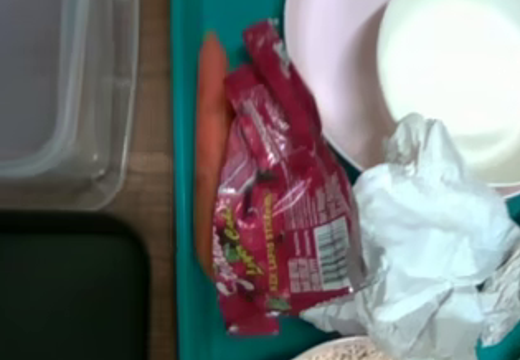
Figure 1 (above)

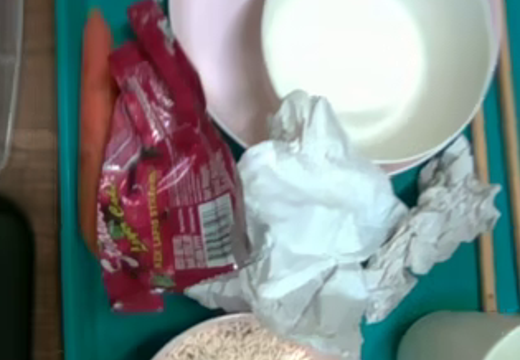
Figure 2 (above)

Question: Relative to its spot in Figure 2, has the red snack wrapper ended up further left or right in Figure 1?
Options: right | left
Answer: right

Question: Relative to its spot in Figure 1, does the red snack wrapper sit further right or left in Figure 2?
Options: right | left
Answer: left

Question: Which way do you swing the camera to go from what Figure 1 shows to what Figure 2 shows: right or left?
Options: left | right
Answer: right

